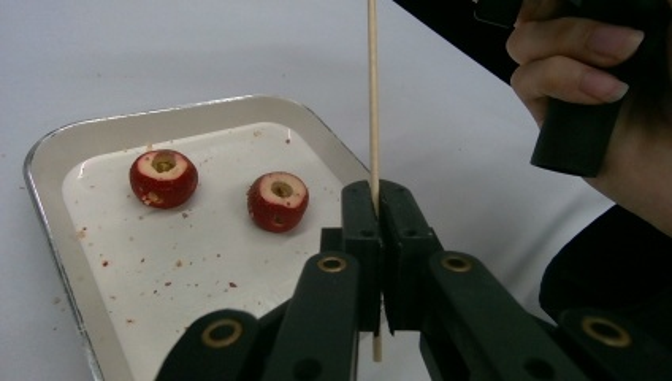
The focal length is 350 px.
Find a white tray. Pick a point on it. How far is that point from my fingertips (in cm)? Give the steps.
Where the fingertips would meet: pixel (365, 213), depth ≈ 11.4 cm
White tray: pixel (159, 265), depth ≈ 14.7 cm
Forward = object depth − fingertip depth = 14.7 − 11.4 = 3.3 cm
Right of the fingertips ≈ -8.6 cm
Down from the fingertips ≈ 2.5 cm
Distance = √(forward² + right² + down²) = √(3.3² + (-8.6)² + 2.5²) = 9.5 cm
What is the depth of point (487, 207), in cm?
25.1
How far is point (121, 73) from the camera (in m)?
0.226
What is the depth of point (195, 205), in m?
0.172
